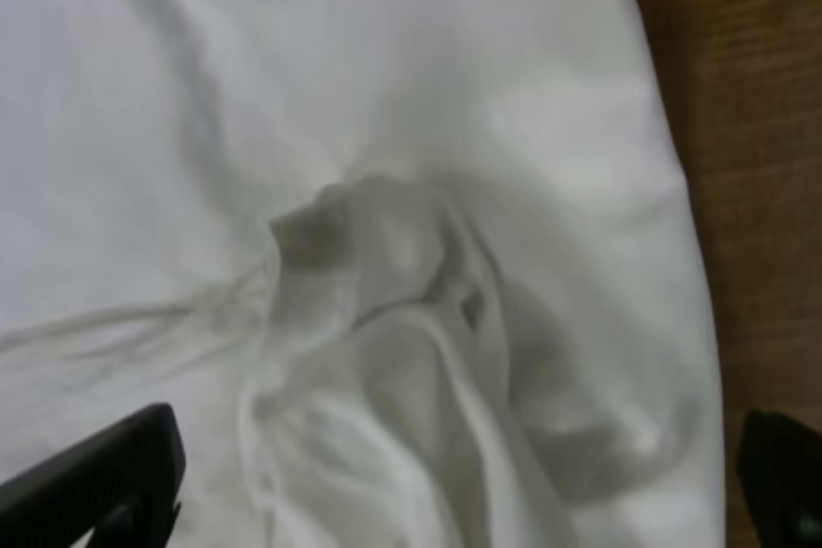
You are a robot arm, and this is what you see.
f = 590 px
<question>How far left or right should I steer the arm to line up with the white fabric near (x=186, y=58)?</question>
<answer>The arm's lateral step to align the jaws with the white fabric is 8.9 centimetres left.</answer>
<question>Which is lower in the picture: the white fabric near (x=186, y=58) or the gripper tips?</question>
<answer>In the picture, the gripper tips appear lower than the white fabric near (x=186, y=58).</answer>
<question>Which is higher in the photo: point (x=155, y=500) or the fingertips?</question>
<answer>The fingertips are higher in the photo.</answer>
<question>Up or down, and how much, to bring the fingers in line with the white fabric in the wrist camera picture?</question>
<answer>To bring the jaws onto the white fabric vertically in the wrist view, the gripper should travel 4.2 centimetres up.</answer>
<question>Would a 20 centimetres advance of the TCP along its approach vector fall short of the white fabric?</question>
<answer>no</answer>
